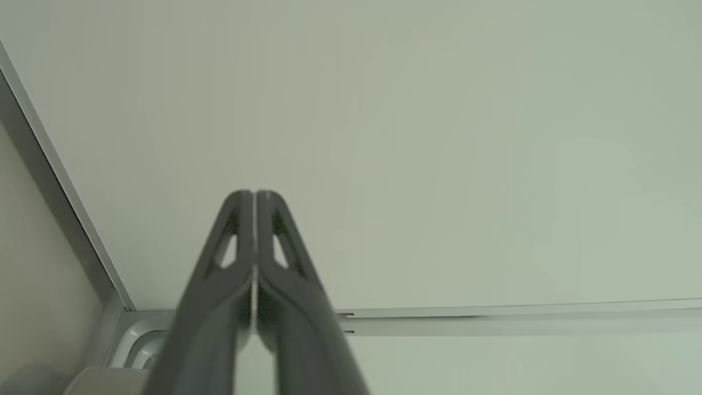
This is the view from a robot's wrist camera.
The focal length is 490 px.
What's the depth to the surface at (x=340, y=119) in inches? 25
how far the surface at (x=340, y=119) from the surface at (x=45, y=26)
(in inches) 16
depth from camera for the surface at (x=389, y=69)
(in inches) 24
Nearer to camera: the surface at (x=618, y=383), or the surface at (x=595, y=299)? surface at (x=595, y=299)
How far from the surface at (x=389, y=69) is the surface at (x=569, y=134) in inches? 10
